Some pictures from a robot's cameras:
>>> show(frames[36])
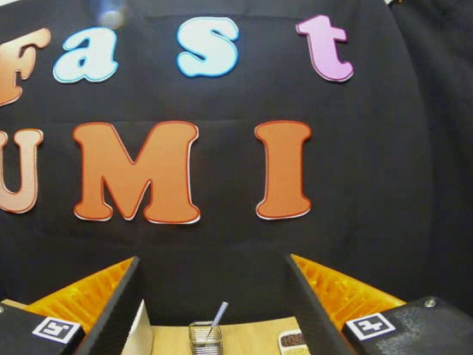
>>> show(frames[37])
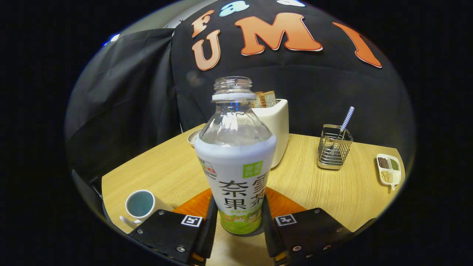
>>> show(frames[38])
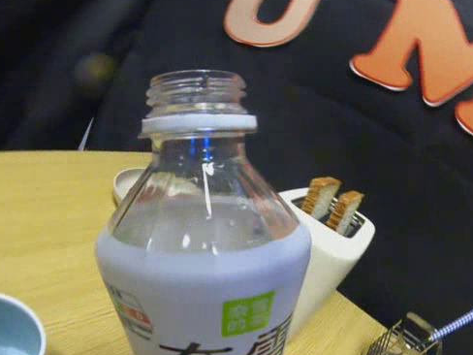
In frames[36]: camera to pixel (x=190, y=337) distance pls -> 55.0 cm.
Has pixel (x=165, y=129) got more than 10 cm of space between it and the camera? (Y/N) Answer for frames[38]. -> N
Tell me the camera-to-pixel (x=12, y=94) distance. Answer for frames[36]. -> 63.8 cm, roughly.
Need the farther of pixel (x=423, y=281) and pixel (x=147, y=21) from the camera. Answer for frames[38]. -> pixel (x=147, y=21)
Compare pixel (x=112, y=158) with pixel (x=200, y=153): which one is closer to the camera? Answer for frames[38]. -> Pixel (x=200, y=153) is nearer.
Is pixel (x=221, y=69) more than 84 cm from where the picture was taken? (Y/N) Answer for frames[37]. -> N
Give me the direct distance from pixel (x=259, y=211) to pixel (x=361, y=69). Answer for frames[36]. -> Around 58.6 cm, point to point.
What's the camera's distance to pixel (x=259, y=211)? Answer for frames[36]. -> It's about 67.5 cm away.
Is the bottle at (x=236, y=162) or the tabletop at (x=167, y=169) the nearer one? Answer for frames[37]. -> The bottle is closest.
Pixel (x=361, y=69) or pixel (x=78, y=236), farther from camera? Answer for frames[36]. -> Pixel (x=361, y=69) lies farther out.
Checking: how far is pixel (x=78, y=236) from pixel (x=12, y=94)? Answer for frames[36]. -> About 55.5 cm apart.
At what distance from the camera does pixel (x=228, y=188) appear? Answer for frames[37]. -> Maybe 7.8 cm.
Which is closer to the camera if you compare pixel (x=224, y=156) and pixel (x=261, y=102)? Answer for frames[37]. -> That's pixel (x=224, y=156).
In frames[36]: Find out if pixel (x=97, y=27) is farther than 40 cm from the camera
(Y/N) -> Y
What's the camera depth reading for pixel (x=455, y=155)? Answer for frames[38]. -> 38.2 cm.
